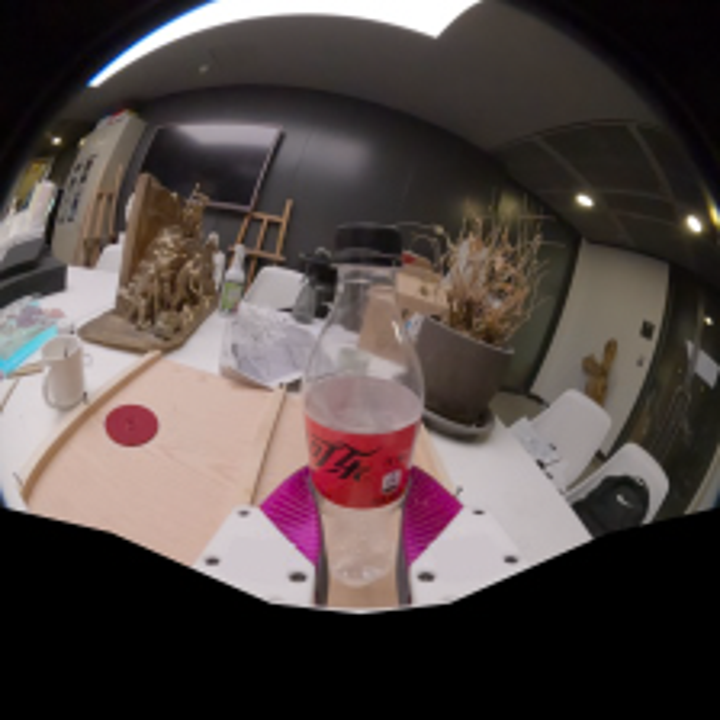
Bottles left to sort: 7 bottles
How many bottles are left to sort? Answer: 7 bottles
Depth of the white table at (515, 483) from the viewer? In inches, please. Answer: Roughly 16.9 inches
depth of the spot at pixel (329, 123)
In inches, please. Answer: Roughly 75.0 inches
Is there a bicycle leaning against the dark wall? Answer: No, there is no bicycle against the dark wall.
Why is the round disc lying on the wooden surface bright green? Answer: The round disc is not green; it is dark red.
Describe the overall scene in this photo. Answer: A gripper with magenta ridged fingers holds a clear plastic bottle over a cluttered table in an indoor room. Around it are a mug, a pale wooden tray-like surface, a sculptural piece and a potted dried plant. A dark wall with a mounted screen, an easel and white chairs are in the background.
